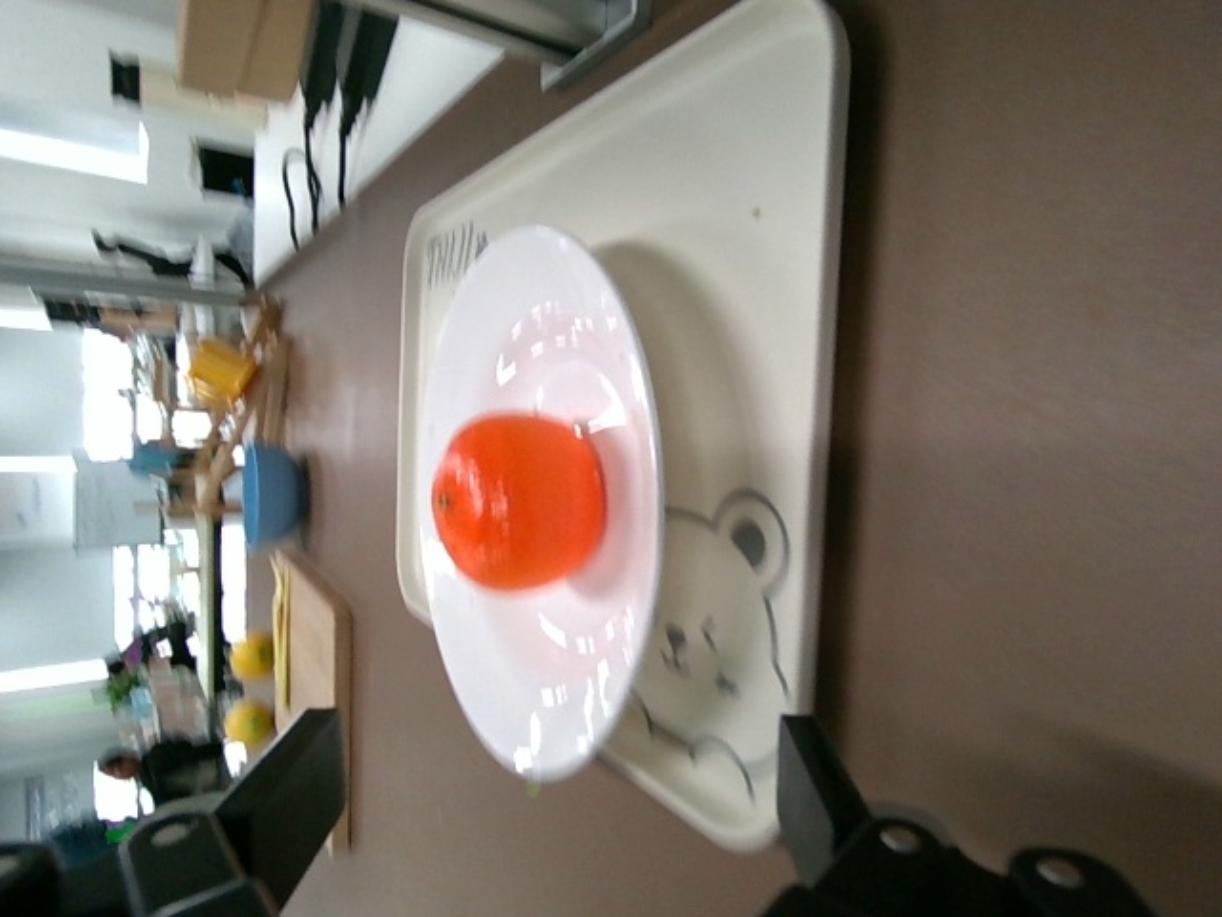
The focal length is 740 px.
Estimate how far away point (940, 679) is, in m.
0.184
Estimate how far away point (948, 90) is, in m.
0.183
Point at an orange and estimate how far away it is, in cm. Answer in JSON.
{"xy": [520, 501], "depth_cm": 27.9}
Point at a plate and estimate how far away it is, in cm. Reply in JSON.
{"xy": [556, 709], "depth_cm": 31.0}
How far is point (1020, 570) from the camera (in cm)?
16.7
